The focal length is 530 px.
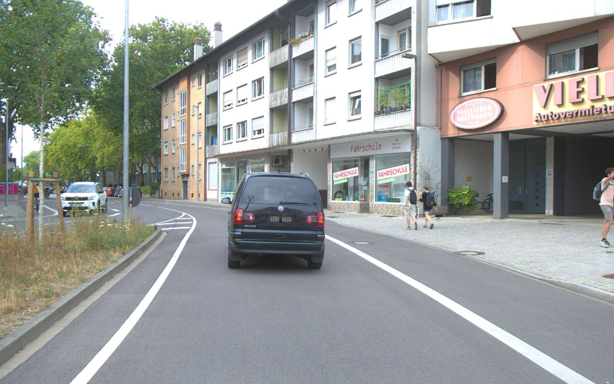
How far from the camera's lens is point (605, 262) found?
11062 millimetres

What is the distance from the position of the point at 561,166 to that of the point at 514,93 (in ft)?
16.2

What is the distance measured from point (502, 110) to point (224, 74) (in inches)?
1165

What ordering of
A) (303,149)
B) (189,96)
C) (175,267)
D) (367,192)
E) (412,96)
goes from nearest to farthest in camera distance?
(175,267)
(412,96)
(367,192)
(303,149)
(189,96)

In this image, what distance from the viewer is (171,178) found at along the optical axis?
60258 mm

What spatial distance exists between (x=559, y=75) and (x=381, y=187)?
10.2 metres

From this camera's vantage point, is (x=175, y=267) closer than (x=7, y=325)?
No

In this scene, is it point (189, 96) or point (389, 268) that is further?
point (189, 96)

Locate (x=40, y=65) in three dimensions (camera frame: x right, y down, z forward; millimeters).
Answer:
(-5575, -2529, 11117)

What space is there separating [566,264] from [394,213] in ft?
49.1

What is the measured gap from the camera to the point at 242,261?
9106 mm

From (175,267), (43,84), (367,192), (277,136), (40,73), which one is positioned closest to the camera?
(175,267)

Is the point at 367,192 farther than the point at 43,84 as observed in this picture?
Yes

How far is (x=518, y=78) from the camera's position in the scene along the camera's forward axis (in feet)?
70.7

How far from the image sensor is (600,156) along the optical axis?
84.6 ft

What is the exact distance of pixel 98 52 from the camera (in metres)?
11.2

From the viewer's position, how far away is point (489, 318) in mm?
6470

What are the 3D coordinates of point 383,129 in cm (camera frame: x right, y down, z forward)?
(367, -286, 2534)

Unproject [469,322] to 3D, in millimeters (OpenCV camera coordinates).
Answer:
(1915, 1458, 6216)

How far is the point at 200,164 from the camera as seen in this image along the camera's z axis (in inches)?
2005

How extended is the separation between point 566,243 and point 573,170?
11882 millimetres

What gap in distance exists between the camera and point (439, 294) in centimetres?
786

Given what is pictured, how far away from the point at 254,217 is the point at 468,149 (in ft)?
64.8
